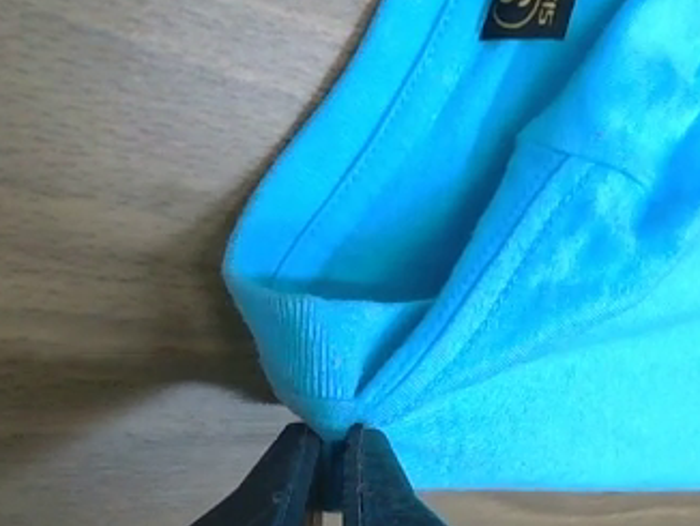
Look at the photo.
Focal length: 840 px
Of the two, the point at <677, 432> and the point at <610, 108>, the farther is the point at <677, 432>.
Of the point at <243, 305> and the point at <509, 499>, the camera is farther from the point at <509, 499>.
Looking through the camera, the point at <595, 256> is about 181 mm away.
Along the viewing axis, the point at <445, 114> lies beyond the point at <54, 37> by 35 mm.
